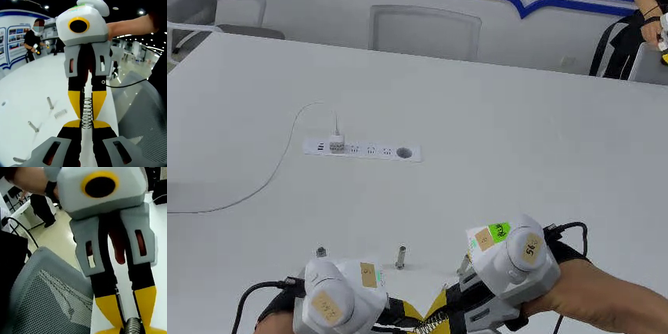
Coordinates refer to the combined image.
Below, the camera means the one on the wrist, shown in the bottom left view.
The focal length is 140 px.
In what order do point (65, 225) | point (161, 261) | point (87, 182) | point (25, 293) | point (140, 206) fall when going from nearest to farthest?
point (87, 182) < point (140, 206) < point (25, 293) < point (161, 261) < point (65, 225)

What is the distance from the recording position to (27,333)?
0.22 m

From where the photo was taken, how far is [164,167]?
2.195 feet

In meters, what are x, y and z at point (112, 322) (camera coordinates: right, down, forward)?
(0.024, 0.068, 0.112)

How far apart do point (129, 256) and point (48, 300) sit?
0.711 ft

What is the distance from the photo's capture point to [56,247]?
225.8cm

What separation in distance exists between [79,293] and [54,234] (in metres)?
2.50

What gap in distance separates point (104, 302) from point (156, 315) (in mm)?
163

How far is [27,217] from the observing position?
3.30 m

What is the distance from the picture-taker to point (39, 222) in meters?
3.49

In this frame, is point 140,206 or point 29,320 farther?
point 29,320

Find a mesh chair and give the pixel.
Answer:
(47, 310)

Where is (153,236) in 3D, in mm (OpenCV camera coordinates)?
(64, -14, 112)

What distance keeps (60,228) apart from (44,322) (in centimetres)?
265.7

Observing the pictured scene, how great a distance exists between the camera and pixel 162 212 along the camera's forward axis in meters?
0.45

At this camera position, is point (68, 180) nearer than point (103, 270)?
Yes

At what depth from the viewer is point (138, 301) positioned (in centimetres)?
10.6

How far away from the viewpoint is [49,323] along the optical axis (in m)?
0.25
